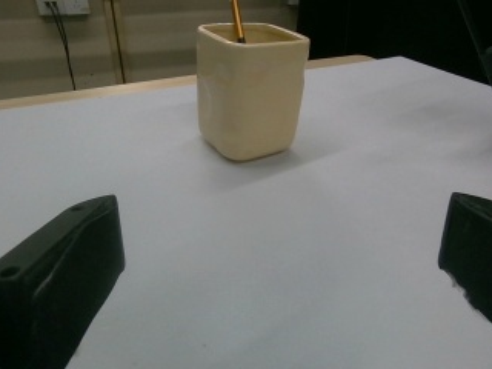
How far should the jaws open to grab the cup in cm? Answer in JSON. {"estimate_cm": 10}
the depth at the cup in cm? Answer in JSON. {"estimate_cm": 27}
